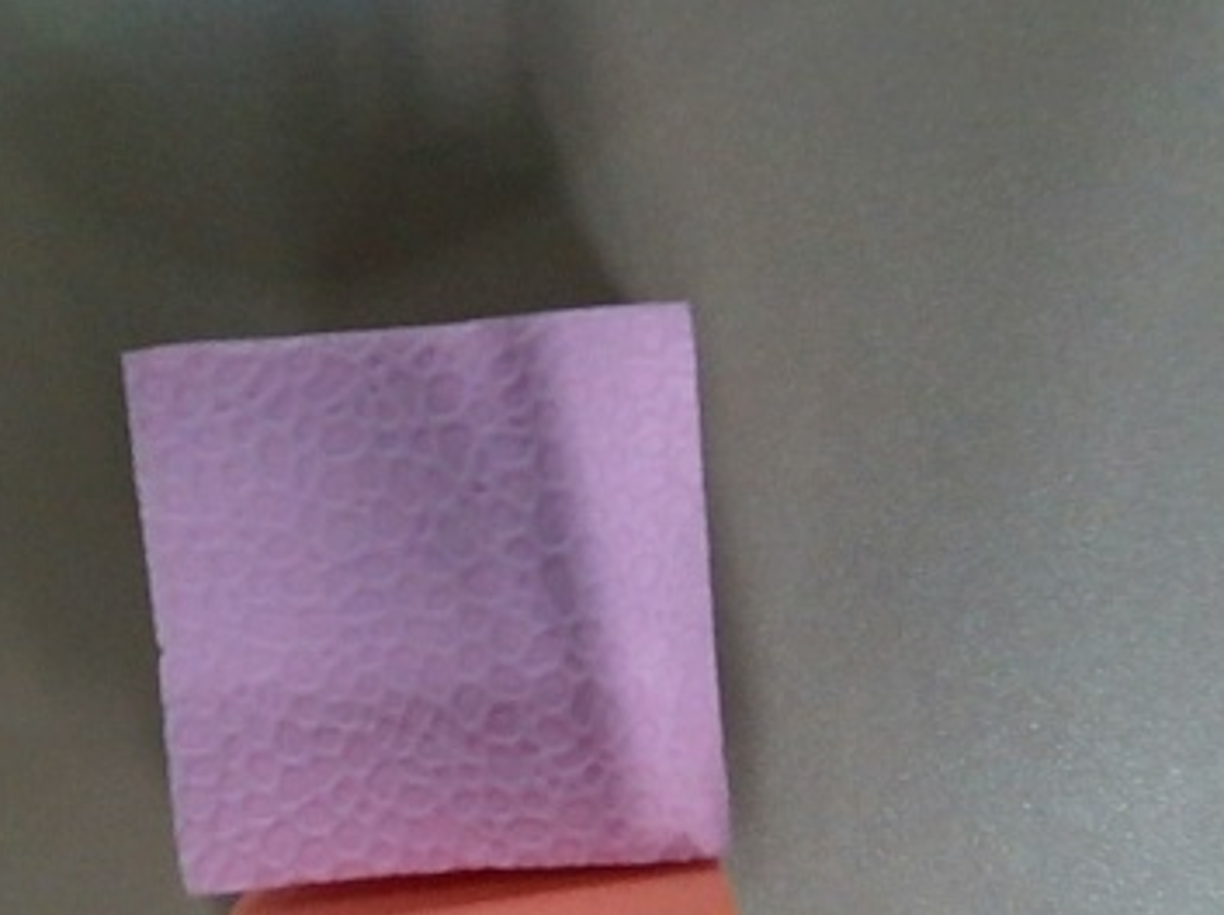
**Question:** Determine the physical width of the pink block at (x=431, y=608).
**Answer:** approximately 2.4 inches

